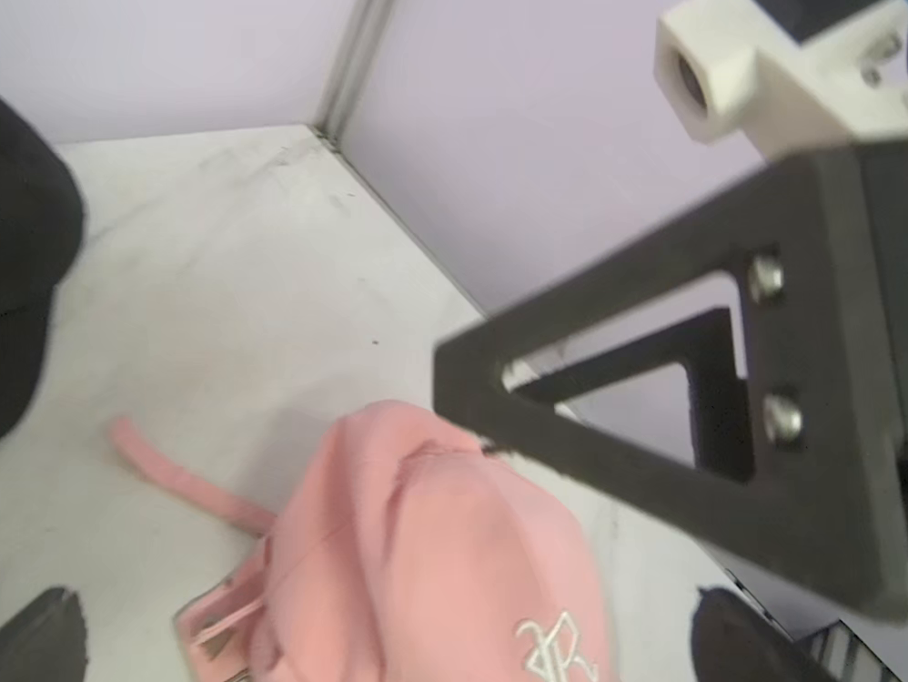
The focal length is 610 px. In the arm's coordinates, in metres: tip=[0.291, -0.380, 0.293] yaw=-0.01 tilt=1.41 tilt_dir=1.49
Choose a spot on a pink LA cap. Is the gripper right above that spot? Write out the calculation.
Pink LA cap: pixel (399, 654)
Going straight down, the gripper lands: below the picture
Gap right in the picture ≈ 0.082 m
Gap up in the picture ≈ 0.084 m
Picture right, in the arm's axes = (cos(yaw), sin(yaw)) = (cos(-0.01), sin(-0.01)) = (1.000, -0.010)
Picture up, in the arm's axes = (-sin(yaw), cos(yaw)) = (0.010, 1.000)
Move = gap right · picture right + gap up · picture up = 0.082 · (1.000, -0.010) + 0.084 · (0.010, 1.000) = (0.083, 0.083) m
Goal = tip + move = (0.291, -0.380) + (0.083, 0.083) = (0.374, -0.297) m
Distance to move = √(0.083² + 0.083²) = 0.117 m
Lined up (within 0.02 m)? 0.117 ≥ 0.02, so no
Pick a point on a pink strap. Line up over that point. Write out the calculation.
Pink strap: pixel (163, 472)
Going straight down, the gripper lands: below the picture
Gap right in the picture ≈ -0.047 m
Gap up in the picture ≈ 0.196 m
Picture right, in the arm's axes = (cos(yaw), sin(yaw)) = (cos(-0.01), sin(-0.01)) = (1.000, -0.010)
Picture up, in the arm's axes = (-sin(yaw), cos(yaw)) = (0.010, 1.000)
Move = gap right · picture right + gap up · picture up = -0.047 · (1.000, -0.010) + 0.196 · (0.010, 1.000) = (-0.045, 0.196) m
Goal = tip + move = (0.291, -0.380) + (-0.045, 0.196) = (0.246, -0.184) m
Distance to move = √((-0.045)² + 0.196²) = 0.201 m
Already lined up (within 0.02 m)? 0.201 ≥ 0.02, so no
